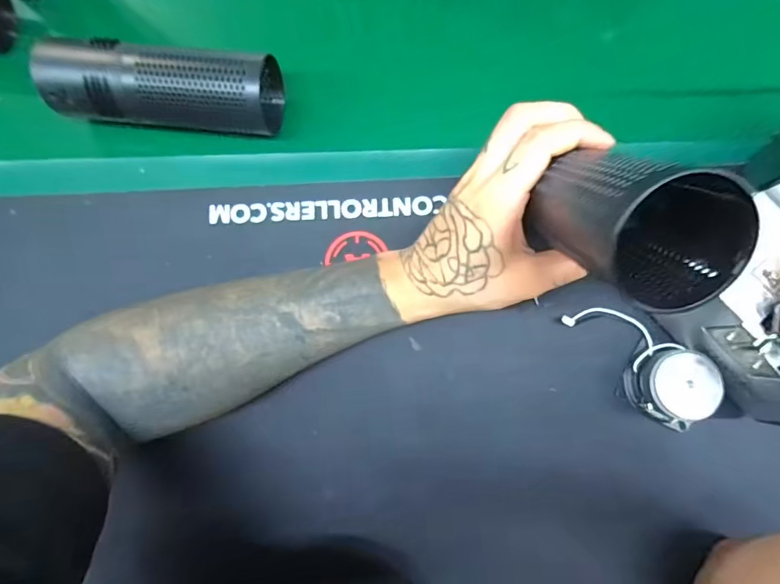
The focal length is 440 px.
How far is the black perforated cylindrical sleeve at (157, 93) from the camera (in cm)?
33.6
